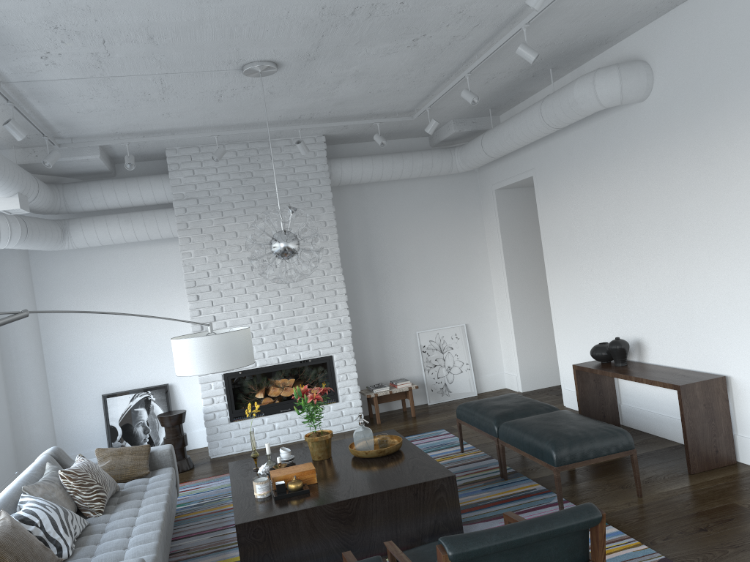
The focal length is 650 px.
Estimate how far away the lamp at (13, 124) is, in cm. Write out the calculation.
Opposite edges: (0, 102), (19, 141)
True size: about 29.2 cm
Apparent size = sqrt((19 - 0)^2 + (141 - 102)^2) = 43 px
Distance from the camera = focal length * true size / apparent size = 650 * 29.2 / 43 = 441.4 cm
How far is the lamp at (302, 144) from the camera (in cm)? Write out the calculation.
Opposite edges: (298, 130), (308, 154)
True size: about 24.8 cm
Apparent size = sqrt((308 - 298)^2 + (154 - 130)^2) = 26 px
Distance from the camera = focal length * true size / apparent size = 650 * 24.8 / 26 = 620.0 cm
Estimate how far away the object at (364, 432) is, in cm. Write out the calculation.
Opposite edges: (361, 413), (364, 451)
True size: about 27.2 cm
Apparent size = sqrt((364 - 361)^2 + (451 - 413)^2) = 38 px
Distance from the camera = focal length * true size / apparent size = 650 * 27.2 / 38 = 465.3 cm
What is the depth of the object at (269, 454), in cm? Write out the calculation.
Opposite edges: (268, 443), (271, 469)
True size: about 18.9 cm
Apparent size = sqrt((271 - 268)^2 + (469 - 443)^2) = 26 px
Distance from the camera = focal length * true size / apparent size = 650 * 18.9 / 26 = 472.5 cm
